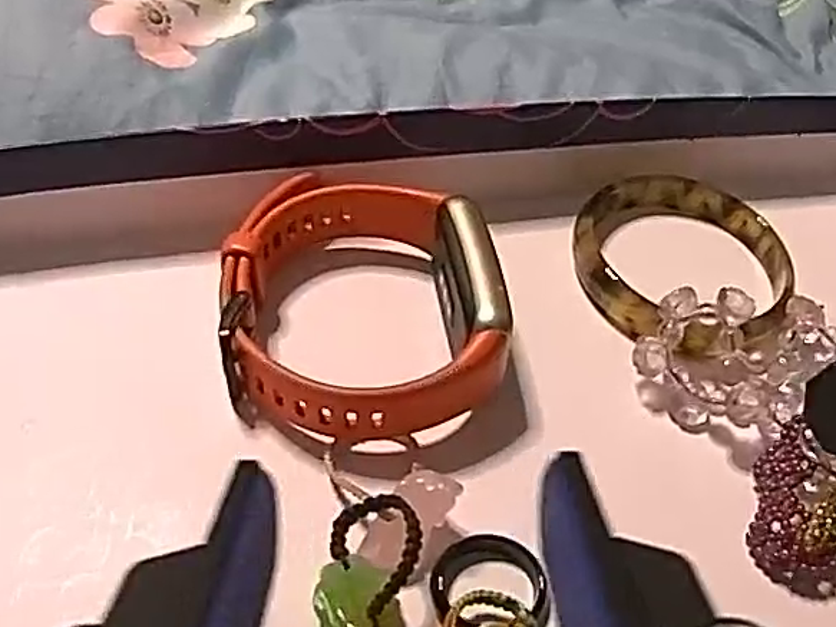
> Planning a pinch grasp on the orange smartwatch: how wide is it?
roughly 60 millimeters
> I'd like the distance from the camera to the orange smartwatch.
213 millimeters.
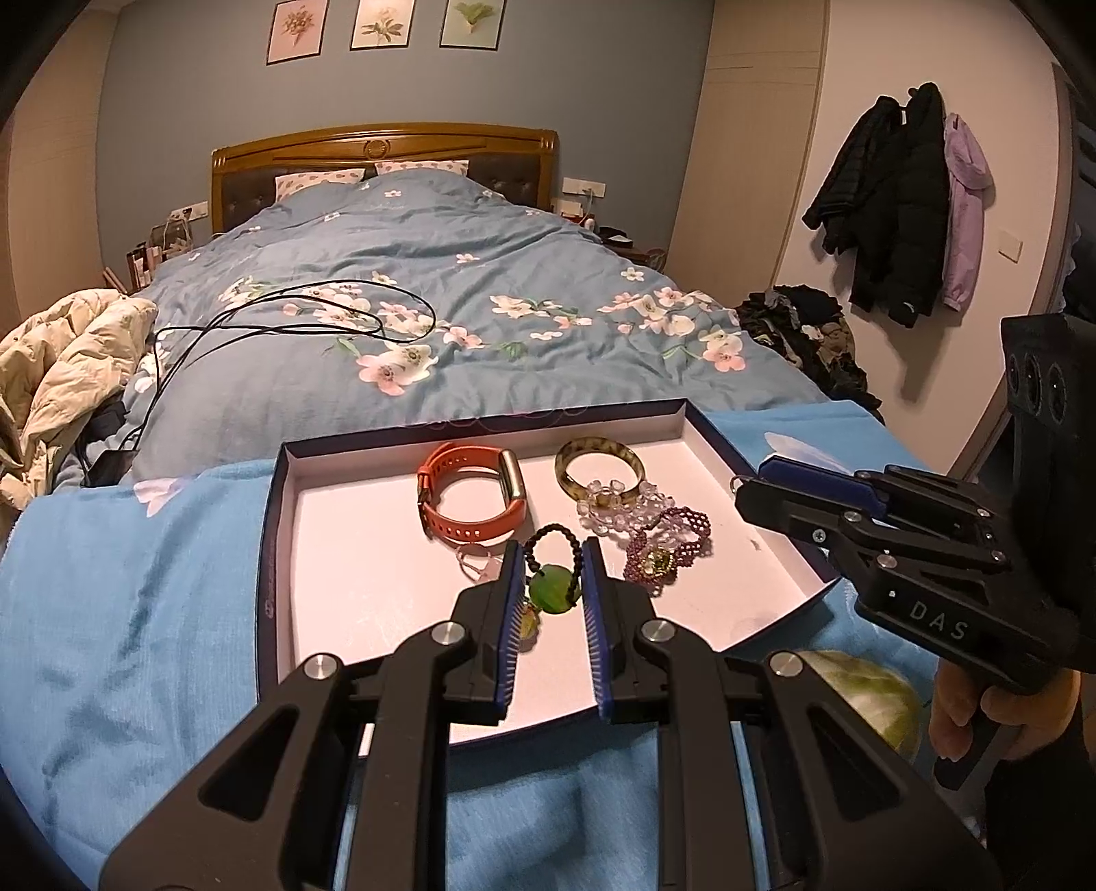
> I'd like the distance from the camera to the wooden headboard.
1775 millimeters.
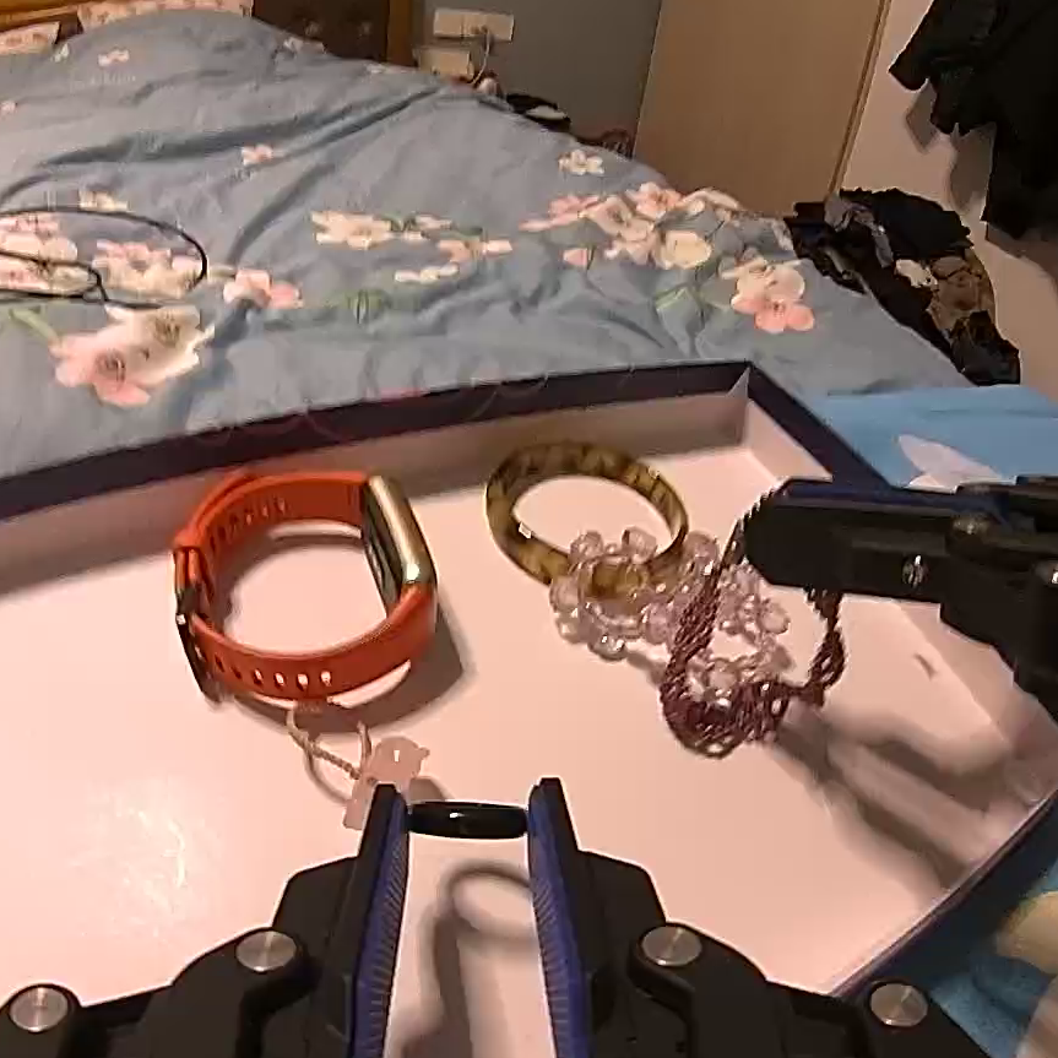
> I'd like the distance from the camera to the orange watch.
196 millimeters.
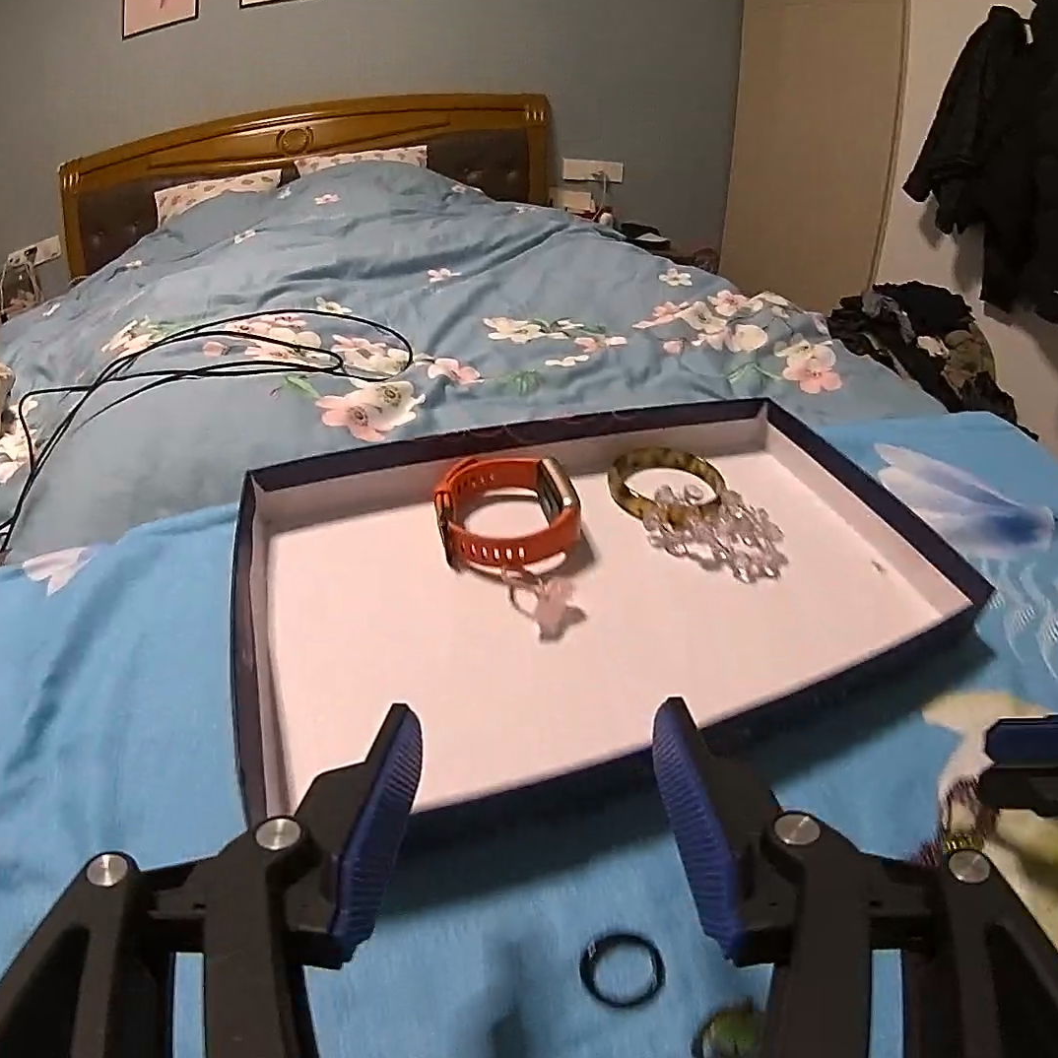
> I'd like the distance from the camera to the orange watch.
291 millimeters.
